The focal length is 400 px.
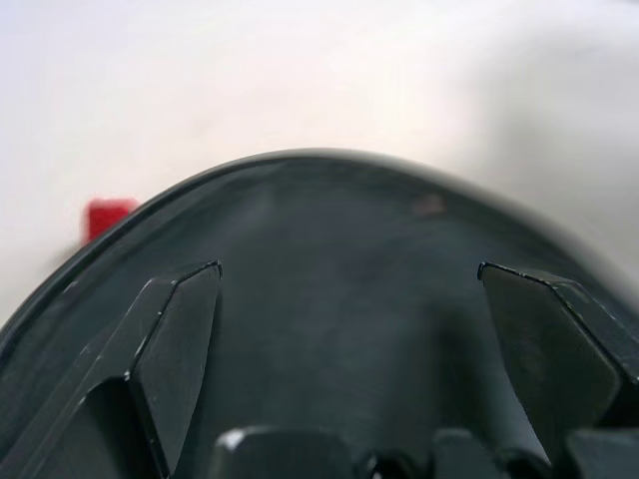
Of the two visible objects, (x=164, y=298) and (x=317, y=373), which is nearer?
(x=164, y=298)

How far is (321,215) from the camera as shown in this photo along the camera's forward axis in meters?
0.137

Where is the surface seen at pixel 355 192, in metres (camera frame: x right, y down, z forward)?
(0.013, -0.018, 0.143)

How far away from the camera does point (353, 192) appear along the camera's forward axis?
0.468ft

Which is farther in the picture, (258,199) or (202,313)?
(258,199)

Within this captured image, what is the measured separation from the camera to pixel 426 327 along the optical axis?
0.352 ft

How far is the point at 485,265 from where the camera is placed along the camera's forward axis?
0.333 ft

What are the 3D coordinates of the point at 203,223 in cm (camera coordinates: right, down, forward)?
(-4.0, -0.6, 13.3)

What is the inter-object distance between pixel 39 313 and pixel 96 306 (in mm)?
16

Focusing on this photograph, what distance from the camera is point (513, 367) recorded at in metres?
0.084

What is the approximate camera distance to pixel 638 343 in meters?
0.061

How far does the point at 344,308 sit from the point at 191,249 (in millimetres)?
53

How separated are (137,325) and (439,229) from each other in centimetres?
9.8

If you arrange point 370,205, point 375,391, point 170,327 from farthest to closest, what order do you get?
point 370,205 > point 375,391 > point 170,327

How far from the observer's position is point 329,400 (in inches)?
3.85

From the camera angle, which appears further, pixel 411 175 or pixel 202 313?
pixel 411 175

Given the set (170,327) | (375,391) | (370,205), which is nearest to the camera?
(170,327)

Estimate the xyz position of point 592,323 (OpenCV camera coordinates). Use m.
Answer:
(0.046, 0.014, 0.066)

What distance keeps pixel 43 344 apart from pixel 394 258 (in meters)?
0.103

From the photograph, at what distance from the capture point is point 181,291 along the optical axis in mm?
77

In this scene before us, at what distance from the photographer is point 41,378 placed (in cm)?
9.8

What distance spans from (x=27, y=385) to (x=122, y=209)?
0.262 ft

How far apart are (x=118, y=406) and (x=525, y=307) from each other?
3.07 inches
